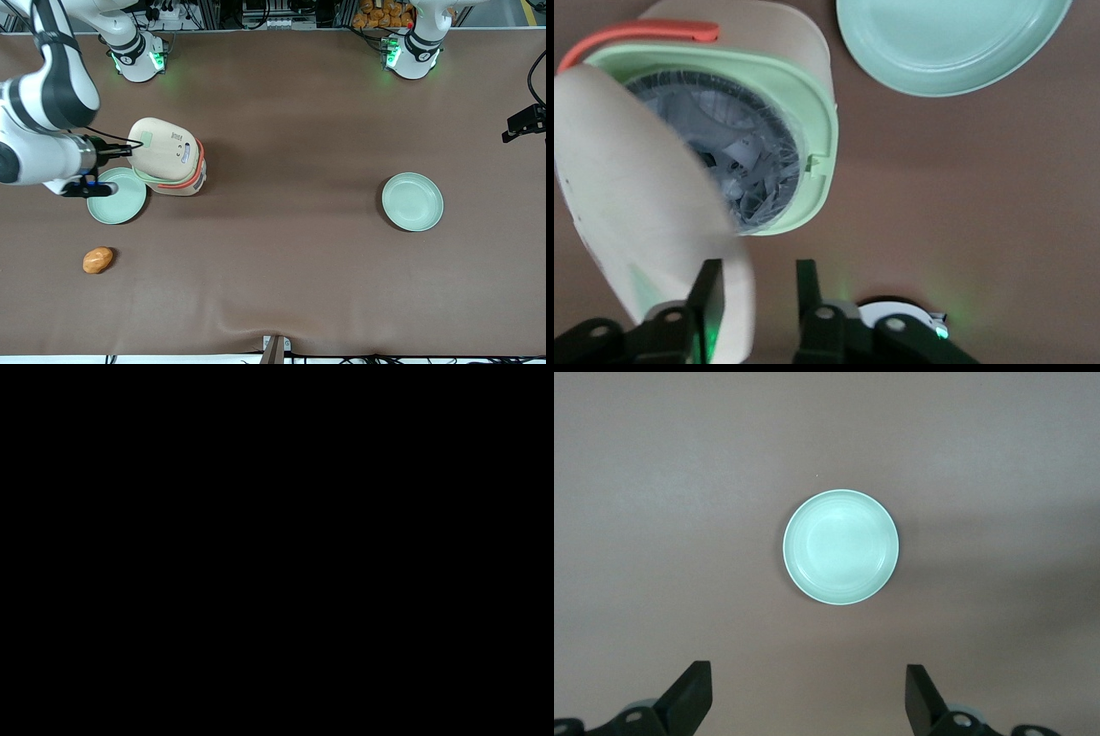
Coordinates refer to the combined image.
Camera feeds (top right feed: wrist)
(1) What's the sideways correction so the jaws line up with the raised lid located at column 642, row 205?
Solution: Left: 5.4 centimetres
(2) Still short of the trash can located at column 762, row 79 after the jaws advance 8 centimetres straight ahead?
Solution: Yes
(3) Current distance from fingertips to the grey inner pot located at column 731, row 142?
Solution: 14.0 centimetres
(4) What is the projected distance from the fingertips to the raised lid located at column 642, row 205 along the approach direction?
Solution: 2.3 centimetres
